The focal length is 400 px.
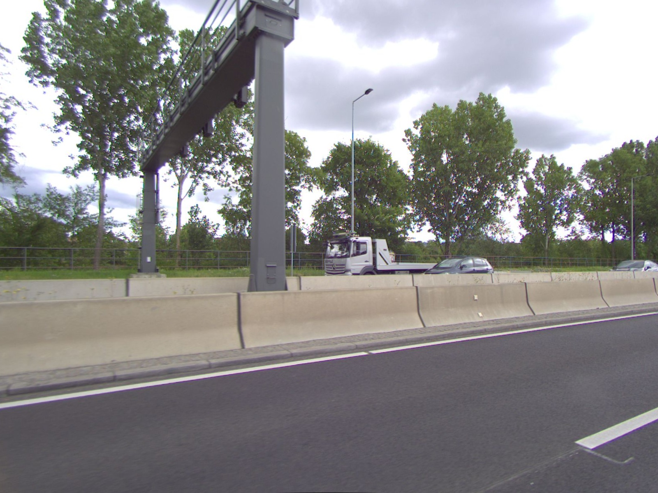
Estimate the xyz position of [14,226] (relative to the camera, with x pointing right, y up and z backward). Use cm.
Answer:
(-1994, 120, -2578)

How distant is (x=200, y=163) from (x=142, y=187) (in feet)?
32.3

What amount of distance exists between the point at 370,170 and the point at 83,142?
2081 cm

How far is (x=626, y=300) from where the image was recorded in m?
12.0

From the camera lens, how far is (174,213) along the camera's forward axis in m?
31.9

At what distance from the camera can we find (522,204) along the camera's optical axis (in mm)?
55244

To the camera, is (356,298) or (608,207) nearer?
(356,298)

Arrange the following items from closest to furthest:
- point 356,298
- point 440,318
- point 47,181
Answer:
point 356,298, point 440,318, point 47,181

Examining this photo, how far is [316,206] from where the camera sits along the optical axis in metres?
35.9

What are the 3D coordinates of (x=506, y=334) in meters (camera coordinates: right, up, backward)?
(3.17, -1.51, -7.21)

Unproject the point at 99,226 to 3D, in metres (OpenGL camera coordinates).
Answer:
(-13.96, 1.19, -24.75)

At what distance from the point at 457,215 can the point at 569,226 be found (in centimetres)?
2932

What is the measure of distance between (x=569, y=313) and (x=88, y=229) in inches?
1109

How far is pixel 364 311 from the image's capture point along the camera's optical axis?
7.03 metres

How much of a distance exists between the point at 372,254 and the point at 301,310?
1444 centimetres

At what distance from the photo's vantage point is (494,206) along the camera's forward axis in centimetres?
4585

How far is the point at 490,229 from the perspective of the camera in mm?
53906

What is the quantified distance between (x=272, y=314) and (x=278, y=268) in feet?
5.68

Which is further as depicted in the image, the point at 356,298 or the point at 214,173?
the point at 214,173

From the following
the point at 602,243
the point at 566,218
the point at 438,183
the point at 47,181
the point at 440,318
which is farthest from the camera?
the point at 602,243

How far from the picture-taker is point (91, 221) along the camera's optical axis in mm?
27810

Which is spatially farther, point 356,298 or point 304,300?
point 356,298

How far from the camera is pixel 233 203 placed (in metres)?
35.9
